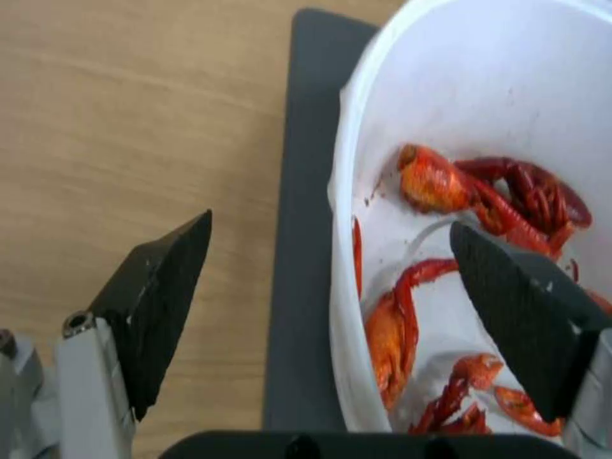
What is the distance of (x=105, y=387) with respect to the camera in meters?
0.06

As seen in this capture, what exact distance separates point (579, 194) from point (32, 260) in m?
0.32

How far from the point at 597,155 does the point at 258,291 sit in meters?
0.21

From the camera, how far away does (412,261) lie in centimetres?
18.6

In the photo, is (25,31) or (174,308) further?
(25,31)

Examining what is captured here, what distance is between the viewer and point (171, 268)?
3.82 inches

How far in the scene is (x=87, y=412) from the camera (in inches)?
2.37

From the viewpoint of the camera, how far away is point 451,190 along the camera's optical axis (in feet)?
0.59

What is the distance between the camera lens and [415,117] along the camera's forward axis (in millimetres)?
180

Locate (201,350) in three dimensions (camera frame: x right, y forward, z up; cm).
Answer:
(-5.6, 16.8, -4.8)

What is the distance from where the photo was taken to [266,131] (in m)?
0.22

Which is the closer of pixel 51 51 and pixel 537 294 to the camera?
pixel 537 294

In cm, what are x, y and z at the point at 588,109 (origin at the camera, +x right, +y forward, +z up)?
(15.9, 17.3, 5.2)

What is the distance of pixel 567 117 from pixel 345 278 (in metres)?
0.18

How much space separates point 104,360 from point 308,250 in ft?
0.45

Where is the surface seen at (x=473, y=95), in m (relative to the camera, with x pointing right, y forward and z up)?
(0.099, 0.182, 0.060)

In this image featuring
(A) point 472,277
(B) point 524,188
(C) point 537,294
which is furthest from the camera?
(B) point 524,188

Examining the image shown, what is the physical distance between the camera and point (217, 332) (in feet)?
0.56

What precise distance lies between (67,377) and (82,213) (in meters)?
0.14

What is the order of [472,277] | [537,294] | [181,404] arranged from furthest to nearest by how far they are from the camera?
[181,404] → [472,277] → [537,294]

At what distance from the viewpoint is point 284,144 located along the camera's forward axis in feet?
0.72

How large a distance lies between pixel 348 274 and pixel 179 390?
0.12 m

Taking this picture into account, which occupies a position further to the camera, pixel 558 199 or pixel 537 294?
pixel 558 199
